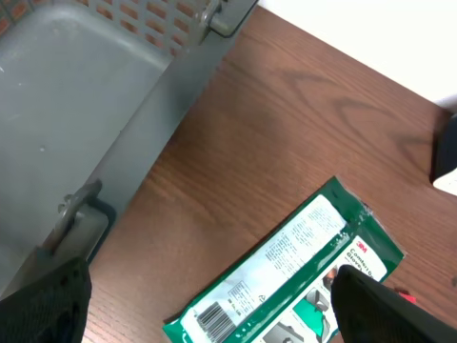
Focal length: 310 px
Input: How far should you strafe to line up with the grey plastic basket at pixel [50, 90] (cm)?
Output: 19.4 centimeters to the left
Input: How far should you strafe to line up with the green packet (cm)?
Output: 6.7 centimeters to the right
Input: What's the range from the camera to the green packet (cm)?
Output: approx. 35.6 centimeters
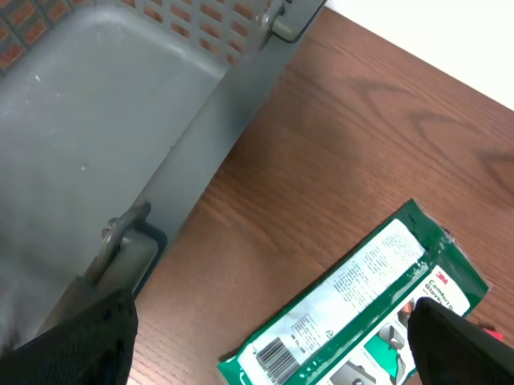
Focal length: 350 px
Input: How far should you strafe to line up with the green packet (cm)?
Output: 6.7 centimeters to the right
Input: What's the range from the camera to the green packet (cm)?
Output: approx. 35.6 centimeters
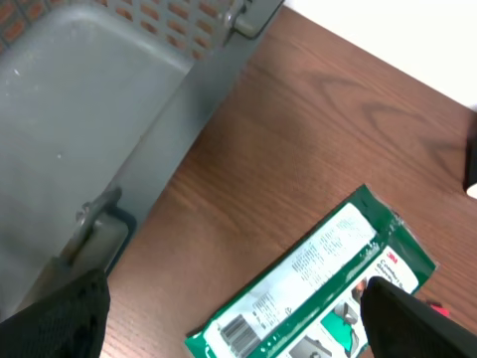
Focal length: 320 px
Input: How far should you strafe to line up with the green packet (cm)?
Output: 6.7 centimeters to the right
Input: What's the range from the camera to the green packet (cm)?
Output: approx. 35.5 centimeters
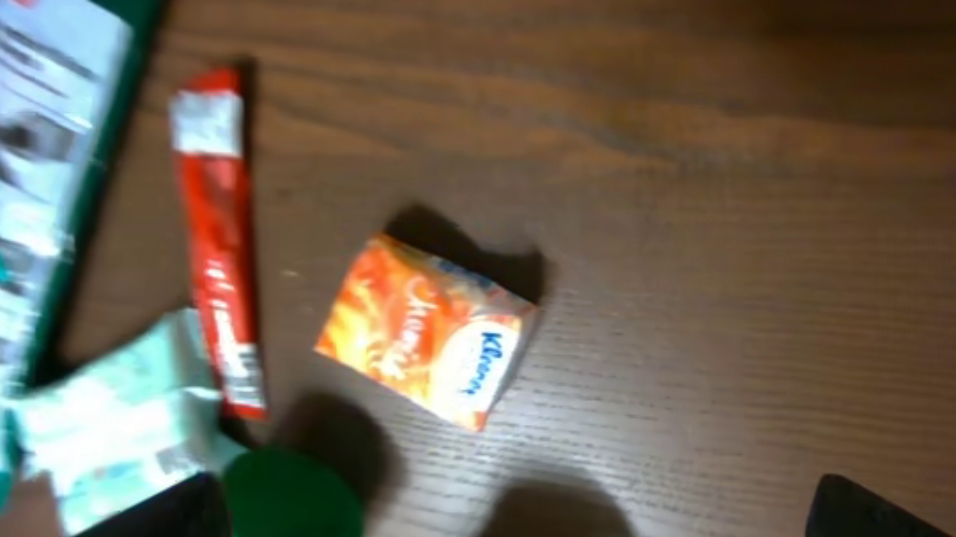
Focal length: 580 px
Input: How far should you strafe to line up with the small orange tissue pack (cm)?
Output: 3.1 centimeters to the left
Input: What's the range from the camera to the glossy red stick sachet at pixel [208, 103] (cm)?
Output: approx. 23.3 centimeters
